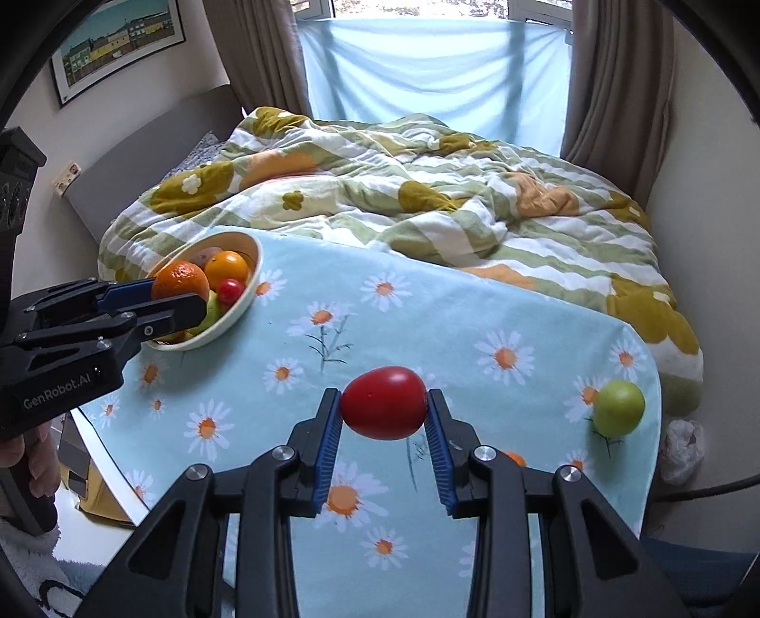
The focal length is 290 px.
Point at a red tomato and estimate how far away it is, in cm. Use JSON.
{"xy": [384, 404], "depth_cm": 10.5}
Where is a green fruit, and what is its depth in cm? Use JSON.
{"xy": [618, 404], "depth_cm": 17.4}
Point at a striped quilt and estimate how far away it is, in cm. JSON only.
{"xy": [413, 187], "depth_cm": 67.4}
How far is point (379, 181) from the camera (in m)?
0.721
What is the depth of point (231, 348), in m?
0.296
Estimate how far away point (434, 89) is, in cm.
103.7
